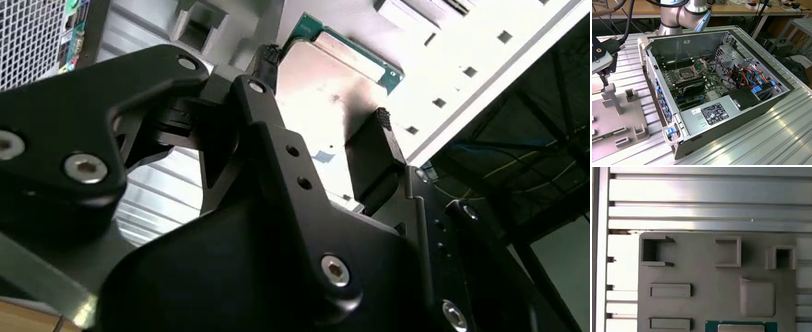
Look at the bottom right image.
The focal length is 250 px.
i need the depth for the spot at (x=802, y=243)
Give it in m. 0.341 meters
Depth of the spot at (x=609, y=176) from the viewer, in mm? 380 millimeters
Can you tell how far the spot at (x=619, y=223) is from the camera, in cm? 37.1 centimeters
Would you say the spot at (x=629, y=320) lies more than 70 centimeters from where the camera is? no
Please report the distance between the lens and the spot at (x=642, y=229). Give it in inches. 14.4 inches
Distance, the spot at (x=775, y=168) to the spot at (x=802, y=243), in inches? 4.4 inches
